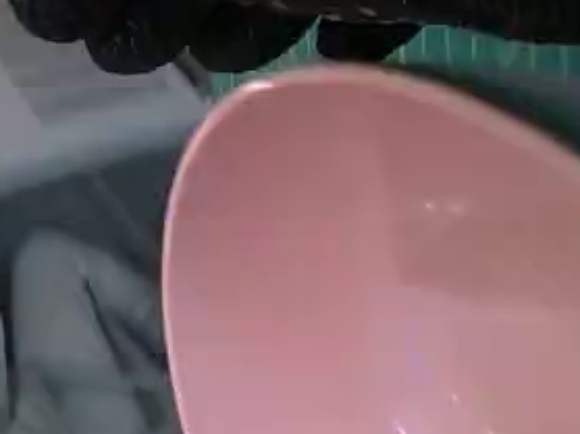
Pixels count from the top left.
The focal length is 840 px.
Check which of the point at 275,327 and the point at 269,187 is farther from the camera.
Answer:
point at 275,327
Please give distance of the point at 292,318 from the point at 252,366. (Unit: inches) Number only.
Answer:
0.5
From the camera, how far is the point at 358,270 (inches)? Number only.
Answer:
6.3
How much distance separates the camera from the point at 337,241 (inches)? Number only.
Answer:
6.1
